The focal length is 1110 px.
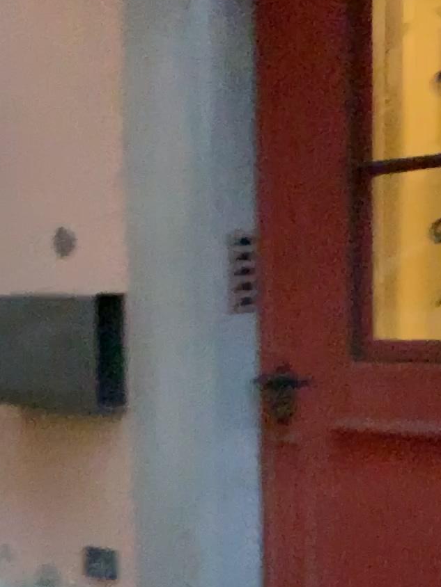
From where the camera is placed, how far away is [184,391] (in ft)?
8.40

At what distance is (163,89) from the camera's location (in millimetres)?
2589

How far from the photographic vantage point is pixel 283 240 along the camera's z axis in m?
2.63

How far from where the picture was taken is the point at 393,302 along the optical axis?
3.77m

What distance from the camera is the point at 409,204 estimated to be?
3821 mm

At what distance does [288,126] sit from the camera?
2.62 meters

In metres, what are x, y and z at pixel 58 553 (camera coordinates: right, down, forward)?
(-0.42, 0.68, 2.87)

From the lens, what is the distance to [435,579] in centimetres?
236

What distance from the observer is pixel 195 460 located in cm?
255

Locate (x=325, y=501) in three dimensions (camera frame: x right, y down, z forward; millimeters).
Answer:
(244, 483, 2560)

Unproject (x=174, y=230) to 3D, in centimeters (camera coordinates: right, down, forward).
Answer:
(-11, -14, 257)

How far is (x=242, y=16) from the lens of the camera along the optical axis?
105 inches
